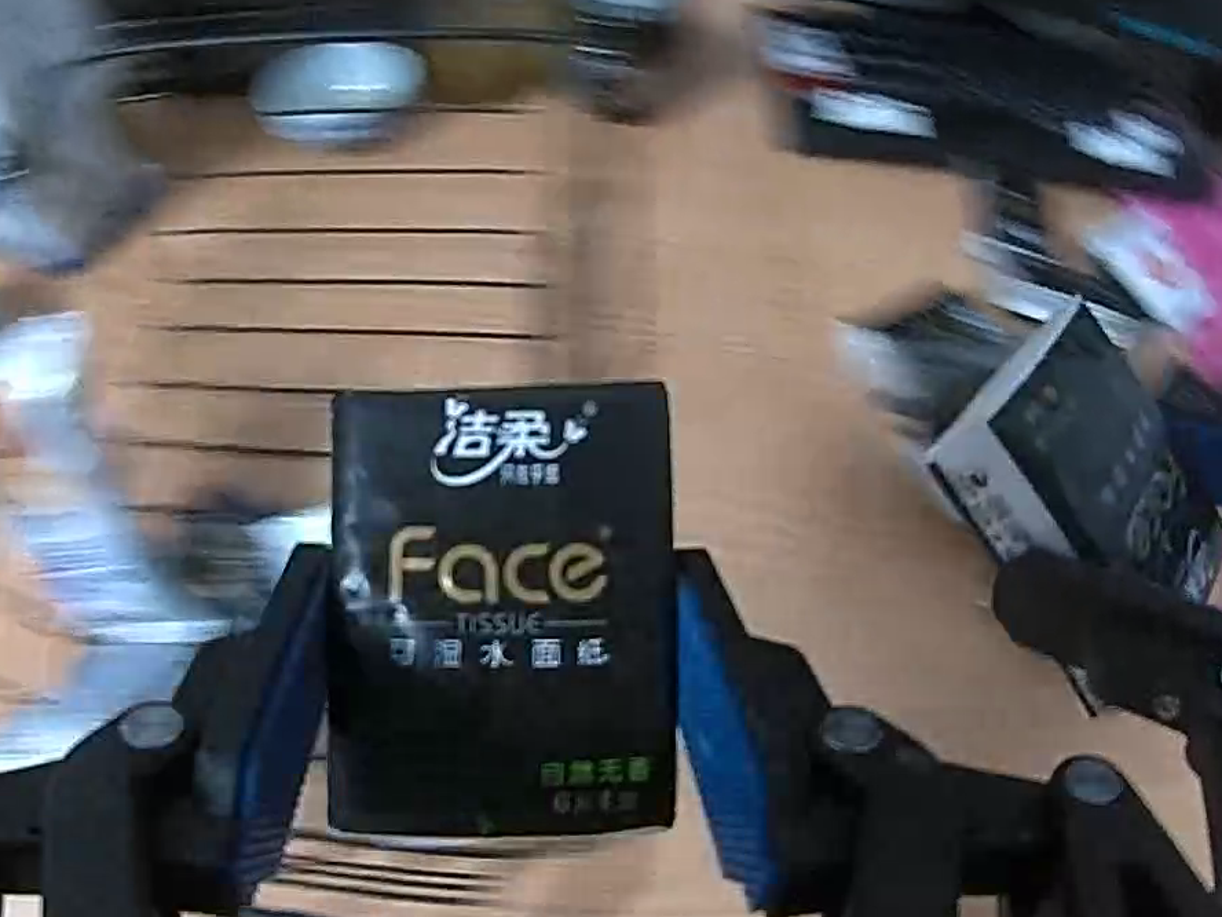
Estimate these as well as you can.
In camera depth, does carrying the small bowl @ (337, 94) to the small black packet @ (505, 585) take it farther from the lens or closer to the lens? closer
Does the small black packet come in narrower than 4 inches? yep
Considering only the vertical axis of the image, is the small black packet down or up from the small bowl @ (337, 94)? down
